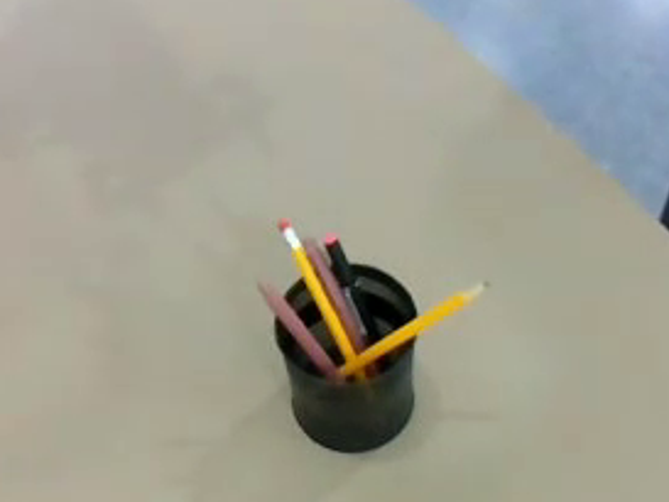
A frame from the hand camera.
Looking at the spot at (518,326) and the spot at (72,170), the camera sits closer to the spot at (518,326).
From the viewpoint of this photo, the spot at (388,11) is 82 centimetres away.
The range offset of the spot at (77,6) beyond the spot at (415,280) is 22 centimetres.
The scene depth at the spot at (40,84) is 80 centimetres.
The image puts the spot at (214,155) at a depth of 73 centimetres.
